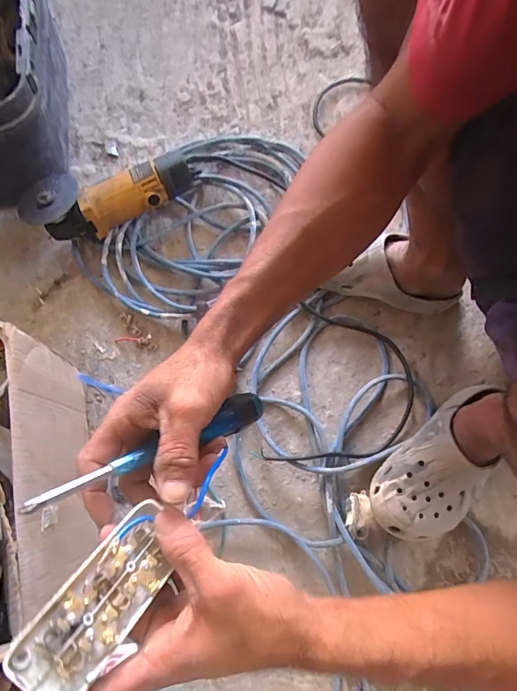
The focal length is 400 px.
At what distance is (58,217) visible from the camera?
1.914 ft

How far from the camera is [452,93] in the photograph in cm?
29.1

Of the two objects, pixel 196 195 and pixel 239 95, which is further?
pixel 239 95

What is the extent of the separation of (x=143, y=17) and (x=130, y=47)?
72 mm

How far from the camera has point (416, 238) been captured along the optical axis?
55.4 centimetres

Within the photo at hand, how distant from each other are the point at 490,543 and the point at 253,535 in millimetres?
322

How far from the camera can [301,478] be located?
0.56 m

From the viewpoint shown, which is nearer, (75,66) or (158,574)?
(158,574)

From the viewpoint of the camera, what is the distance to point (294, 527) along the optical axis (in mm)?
531

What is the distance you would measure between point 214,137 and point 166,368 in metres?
0.59

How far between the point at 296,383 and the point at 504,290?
272 millimetres

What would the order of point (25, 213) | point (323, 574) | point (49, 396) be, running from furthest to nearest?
point (25, 213)
point (323, 574)
point (49, 396)

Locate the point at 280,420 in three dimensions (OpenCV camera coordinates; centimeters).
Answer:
(3.1, 11.6, 58.7)

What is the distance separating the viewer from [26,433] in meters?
0.37

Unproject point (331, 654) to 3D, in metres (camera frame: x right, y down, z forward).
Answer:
(0.041, 0.172, 0.201)

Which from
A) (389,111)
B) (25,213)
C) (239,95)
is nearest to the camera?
(389,111)

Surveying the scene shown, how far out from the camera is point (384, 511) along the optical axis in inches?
19.58

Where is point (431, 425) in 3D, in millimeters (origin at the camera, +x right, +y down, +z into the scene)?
(230, 113, 550)

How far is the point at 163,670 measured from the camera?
182mm

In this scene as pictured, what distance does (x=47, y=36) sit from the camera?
65.2 centimetres

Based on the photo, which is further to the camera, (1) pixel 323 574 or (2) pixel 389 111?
(1) pixel 323 574

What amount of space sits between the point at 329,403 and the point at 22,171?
56.7 centimetres

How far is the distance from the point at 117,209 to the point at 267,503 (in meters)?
0.49
